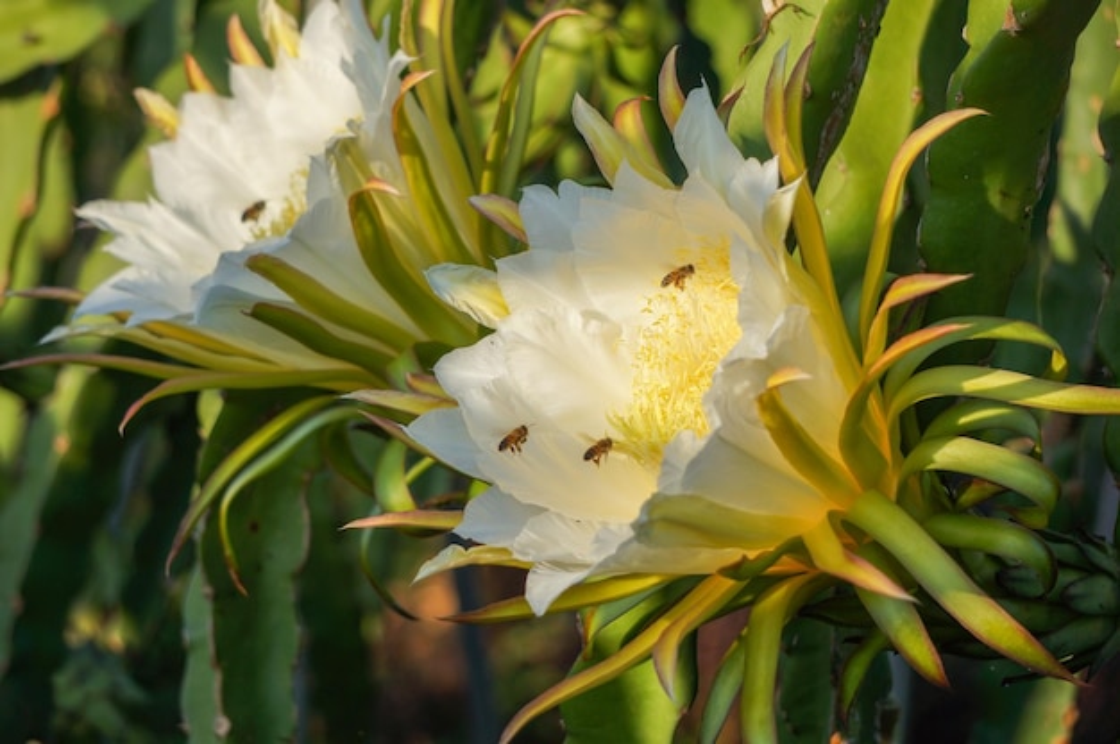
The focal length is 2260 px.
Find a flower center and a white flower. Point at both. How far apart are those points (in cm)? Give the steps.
Flower center: pixel (678, 353), depth ≈ 97.5 cm
White flower: pixel (641, 376), depth ≈ 97.2 cm
Difference in the image plane ≈ 1.9 cm
Depth difference = 97.5 - 97.2 = 0.3 cm
Straight-line distance = sqrt(difference in the image plane^2 + depth difference^2) = sqrt(1.9^2 + 0.3^2) = 1.9 cm
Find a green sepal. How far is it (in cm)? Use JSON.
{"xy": [949, 583], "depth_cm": 85.9}
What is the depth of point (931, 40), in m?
1.024
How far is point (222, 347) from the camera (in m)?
1.154
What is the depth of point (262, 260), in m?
1.055
